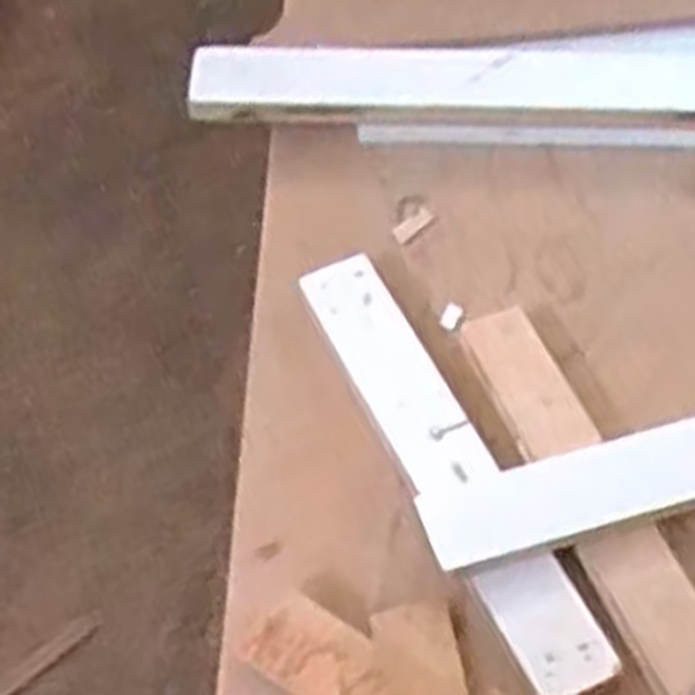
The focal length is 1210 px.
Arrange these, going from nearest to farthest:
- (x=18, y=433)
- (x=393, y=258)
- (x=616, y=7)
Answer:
(x=393, y=258), (x=616, y=7), (x=18, y=433)

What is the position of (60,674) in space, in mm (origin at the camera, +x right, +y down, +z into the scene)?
(-332, 378, 1390)

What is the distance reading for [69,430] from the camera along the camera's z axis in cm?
154.3

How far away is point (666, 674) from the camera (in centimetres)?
63.3

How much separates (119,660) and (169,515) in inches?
6.97

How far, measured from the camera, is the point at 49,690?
138.2 centimetres

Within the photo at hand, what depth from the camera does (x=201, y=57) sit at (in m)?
0.796

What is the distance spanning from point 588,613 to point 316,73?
38.9cm

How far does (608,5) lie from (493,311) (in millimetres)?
274

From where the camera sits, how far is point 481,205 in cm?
77.8

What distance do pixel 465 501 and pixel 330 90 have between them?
0.980 feet

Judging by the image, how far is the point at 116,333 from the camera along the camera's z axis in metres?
1.560

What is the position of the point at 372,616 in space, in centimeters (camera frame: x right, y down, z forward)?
(1.3, 14.0, 63.1)

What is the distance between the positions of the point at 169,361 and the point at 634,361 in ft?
2.906

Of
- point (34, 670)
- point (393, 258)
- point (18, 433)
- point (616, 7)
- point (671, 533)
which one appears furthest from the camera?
point (18, 433)

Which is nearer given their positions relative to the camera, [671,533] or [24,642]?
[671,533]

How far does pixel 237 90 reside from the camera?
2.578 feet

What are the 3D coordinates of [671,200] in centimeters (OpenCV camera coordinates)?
(20.4, -9.3, 76.7)

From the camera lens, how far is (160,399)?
1514 millimetres

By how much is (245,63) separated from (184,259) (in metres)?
0.730

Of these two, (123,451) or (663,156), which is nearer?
(663,156)

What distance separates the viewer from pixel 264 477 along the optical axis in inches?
27.25

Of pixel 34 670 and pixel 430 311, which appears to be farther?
pixel 34 670
